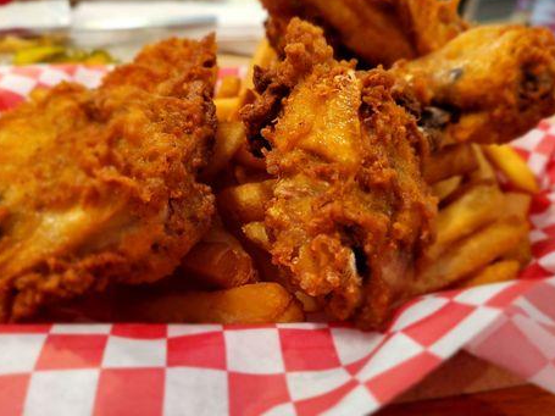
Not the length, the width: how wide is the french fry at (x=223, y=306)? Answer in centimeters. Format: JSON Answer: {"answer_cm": 1.2}
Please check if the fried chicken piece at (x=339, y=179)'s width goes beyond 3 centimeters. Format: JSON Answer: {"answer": true}
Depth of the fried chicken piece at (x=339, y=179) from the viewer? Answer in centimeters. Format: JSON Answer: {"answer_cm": 32.4}
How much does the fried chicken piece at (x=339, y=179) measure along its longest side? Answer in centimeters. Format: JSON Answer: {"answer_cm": 11.4}
